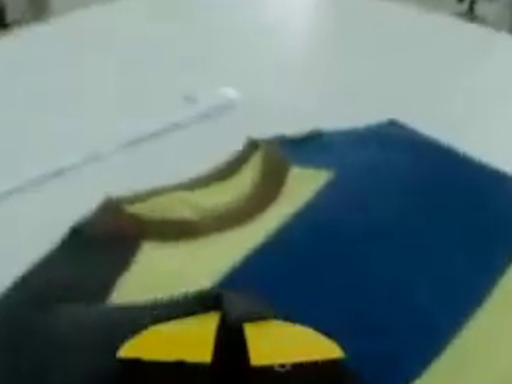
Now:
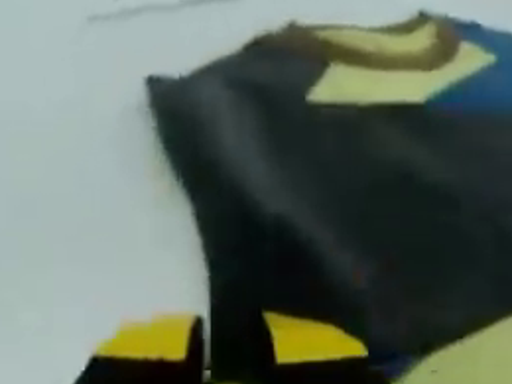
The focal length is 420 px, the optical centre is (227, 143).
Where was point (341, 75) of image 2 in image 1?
[152, 261]
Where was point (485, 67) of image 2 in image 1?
[320, 190]
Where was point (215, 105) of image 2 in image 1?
[32, 321]
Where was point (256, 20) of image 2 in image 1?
[80, 201]
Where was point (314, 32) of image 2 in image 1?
[128, 208]
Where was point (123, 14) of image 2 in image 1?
out of view
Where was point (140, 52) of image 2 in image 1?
out of view
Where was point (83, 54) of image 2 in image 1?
out of view
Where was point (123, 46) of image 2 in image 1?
out of view
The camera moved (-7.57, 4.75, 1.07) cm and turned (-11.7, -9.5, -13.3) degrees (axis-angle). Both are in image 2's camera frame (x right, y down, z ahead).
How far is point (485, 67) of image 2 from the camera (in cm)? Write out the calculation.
In image 1: (320, 190)
Lens distortion: too large to triangulate
Depth by eye ≈ 23.5 cm
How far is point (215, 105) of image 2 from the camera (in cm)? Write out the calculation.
In image 1: (32, 321)
Lens distortion: too large to triangulate
Depth by eye ≈ 20.2 cm
